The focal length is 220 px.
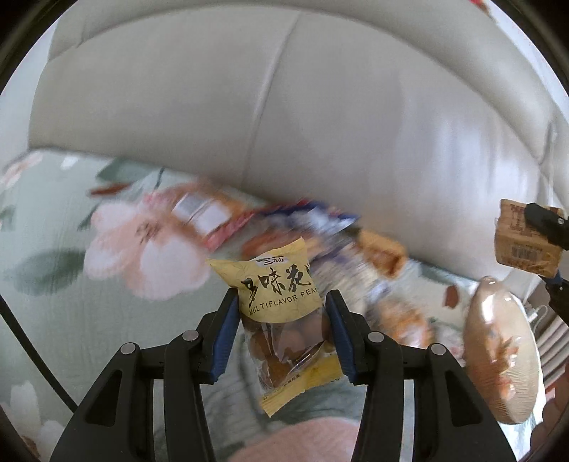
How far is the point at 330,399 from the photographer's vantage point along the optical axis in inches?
6.09

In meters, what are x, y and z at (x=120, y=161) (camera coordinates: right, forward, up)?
(-0.300, 0.302, 0.145)

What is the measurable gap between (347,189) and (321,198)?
0.124 feet

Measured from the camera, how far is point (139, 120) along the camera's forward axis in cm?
25.8

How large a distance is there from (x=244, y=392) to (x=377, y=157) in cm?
29.6

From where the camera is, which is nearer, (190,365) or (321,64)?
(190,365)

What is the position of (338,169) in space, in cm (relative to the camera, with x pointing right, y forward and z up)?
(6.9, 26.9, 9.2)

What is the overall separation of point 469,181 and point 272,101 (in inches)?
12.18

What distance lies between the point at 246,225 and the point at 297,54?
0.238m

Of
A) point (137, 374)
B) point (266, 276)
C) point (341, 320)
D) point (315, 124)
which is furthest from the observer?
point (315, 124)

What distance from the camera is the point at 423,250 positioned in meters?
0.311

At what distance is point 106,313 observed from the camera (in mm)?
152

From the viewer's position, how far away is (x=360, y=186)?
0.904 feet

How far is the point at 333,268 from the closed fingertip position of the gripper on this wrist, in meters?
0.087

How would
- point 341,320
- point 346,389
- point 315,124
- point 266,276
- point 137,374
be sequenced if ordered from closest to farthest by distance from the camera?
point 137,374 → point 341,320 → point 266,276 → point 346,389 → point 315,124

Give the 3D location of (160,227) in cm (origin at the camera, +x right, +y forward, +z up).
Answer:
(-15.6, 24.6, 1.6)

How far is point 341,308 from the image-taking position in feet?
0.321

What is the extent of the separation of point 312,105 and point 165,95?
0.210 metres

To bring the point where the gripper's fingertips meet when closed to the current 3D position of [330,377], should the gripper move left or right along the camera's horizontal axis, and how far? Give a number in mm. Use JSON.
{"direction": "right", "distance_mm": 25}

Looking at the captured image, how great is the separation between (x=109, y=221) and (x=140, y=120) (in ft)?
0.560

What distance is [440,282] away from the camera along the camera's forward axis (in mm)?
296

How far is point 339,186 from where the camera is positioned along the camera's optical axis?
0.281 m

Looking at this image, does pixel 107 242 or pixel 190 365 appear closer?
pixel 190 365

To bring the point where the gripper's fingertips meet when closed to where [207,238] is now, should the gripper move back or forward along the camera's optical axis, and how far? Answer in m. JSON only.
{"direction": "forward", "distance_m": 0.092}

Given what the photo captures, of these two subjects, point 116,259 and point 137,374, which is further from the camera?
point 116,259

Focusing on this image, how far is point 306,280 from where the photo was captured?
122 mm

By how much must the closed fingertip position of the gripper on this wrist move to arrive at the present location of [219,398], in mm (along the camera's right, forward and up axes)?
(-52, 8, -93)
